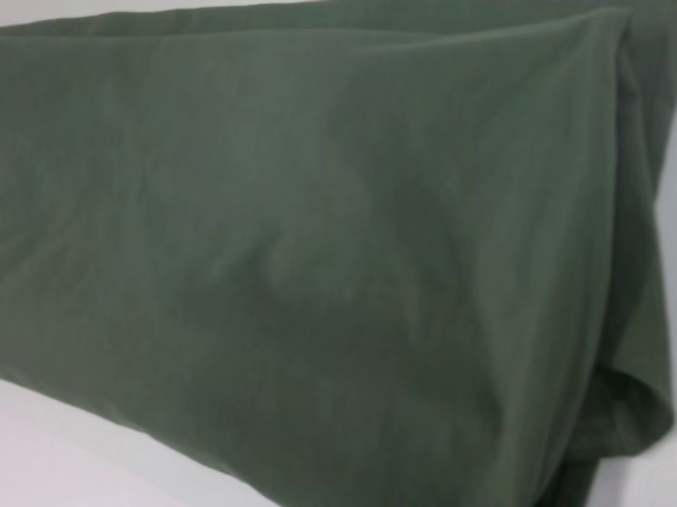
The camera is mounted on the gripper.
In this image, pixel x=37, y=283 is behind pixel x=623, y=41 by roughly 4.6 centimetres.
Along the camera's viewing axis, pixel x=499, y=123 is 27.4 centimetres out.
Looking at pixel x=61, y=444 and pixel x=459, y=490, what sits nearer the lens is pixel x=459, y=490.
